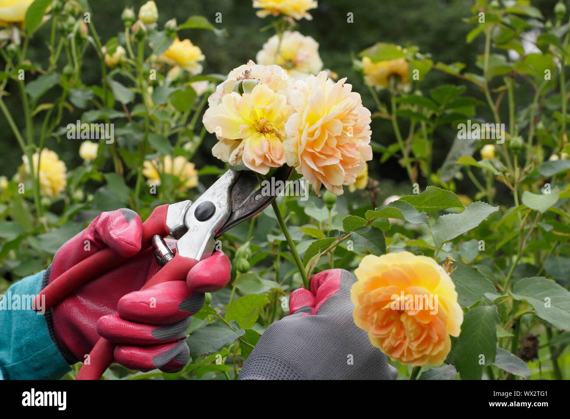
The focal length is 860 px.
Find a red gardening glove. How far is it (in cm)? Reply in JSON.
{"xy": [124, 303], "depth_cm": 57.3}
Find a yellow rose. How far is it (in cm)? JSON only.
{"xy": [328, 133], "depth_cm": 59.0}
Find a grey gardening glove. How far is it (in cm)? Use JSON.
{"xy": [318, 339], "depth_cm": 58.4}
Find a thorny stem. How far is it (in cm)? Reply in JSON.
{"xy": [290, 245], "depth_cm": 64.3}
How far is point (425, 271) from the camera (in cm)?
54.0
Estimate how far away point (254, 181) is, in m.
0.63
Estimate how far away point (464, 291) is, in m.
0.61
